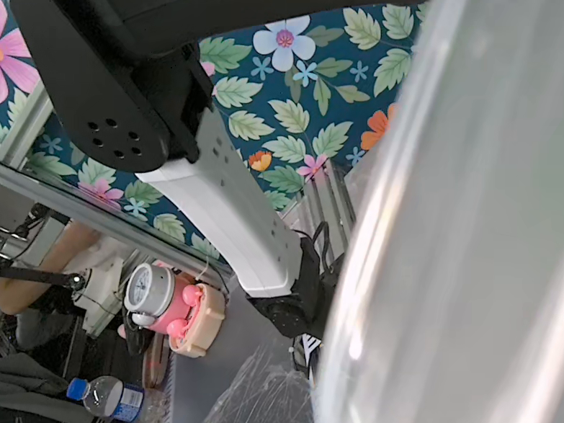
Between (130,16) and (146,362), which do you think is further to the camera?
(146,362)

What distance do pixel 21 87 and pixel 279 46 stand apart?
0.351 meters

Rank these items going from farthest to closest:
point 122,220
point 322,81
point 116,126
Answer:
point 122,220 → point 322,81 → point 116,126

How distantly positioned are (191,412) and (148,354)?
0.667 ft

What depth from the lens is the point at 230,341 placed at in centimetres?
82.5

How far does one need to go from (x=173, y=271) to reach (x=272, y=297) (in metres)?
0.461

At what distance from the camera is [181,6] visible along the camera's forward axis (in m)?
0.267

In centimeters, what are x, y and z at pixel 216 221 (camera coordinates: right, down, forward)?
(-5.0, 1.0, 41.0)

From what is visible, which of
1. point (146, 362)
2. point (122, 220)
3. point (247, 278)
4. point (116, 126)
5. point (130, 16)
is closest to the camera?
point (130, 16)

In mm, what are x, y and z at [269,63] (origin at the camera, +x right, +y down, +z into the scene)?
(-11, -200, 755)

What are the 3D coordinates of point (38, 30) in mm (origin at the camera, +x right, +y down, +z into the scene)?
(-120, -83, 276)

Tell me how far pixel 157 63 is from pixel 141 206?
561 millimetres

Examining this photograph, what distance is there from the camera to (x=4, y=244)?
1048 mm

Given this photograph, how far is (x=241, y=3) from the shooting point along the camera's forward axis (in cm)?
25.8

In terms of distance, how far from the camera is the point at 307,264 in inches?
21.01

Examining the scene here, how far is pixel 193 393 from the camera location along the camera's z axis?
850 millimetres

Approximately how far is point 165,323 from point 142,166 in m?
0.623

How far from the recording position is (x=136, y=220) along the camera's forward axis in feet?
2.876

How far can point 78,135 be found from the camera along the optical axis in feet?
1.059

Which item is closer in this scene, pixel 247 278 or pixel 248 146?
pixel 247 278

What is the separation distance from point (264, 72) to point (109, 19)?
49.8 cm

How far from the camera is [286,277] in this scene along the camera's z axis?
0.483 metres

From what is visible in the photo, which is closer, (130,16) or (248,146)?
(130,16)
